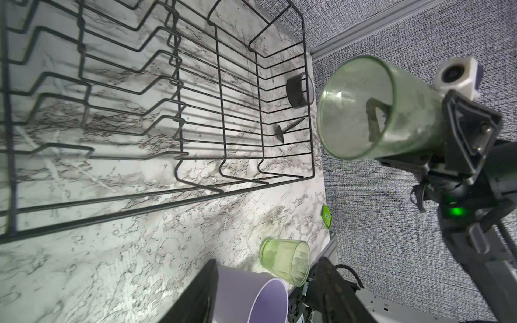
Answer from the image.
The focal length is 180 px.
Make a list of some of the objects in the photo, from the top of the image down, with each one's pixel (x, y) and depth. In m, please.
dark gray round object: [298, 97], 0.518 m
black wire dish rack: [113, 109], 0.219 m
bright green tag: [326, 216], 0.680 m

